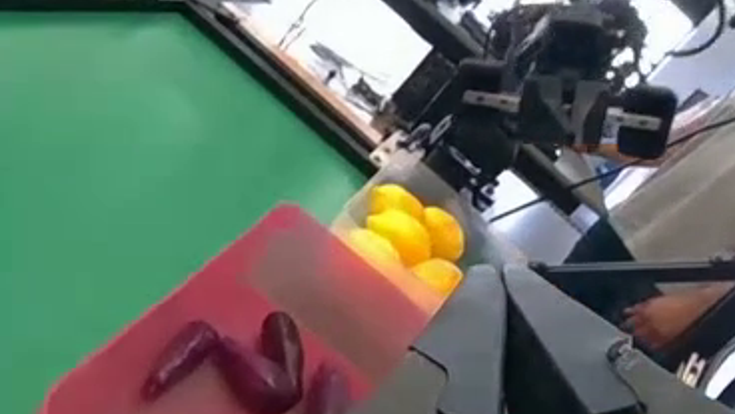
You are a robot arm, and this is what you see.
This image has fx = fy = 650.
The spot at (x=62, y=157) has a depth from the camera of 447 mm.
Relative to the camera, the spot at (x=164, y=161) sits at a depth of 524 mm.
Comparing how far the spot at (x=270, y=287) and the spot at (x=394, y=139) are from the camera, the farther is the spot at (x=394, y=139).
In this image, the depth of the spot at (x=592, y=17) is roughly 530 mm.
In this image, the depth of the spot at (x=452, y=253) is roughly 667 mm.
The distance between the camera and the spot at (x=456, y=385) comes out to 65 mm.
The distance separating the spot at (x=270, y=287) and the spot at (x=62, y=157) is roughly 161 mm.
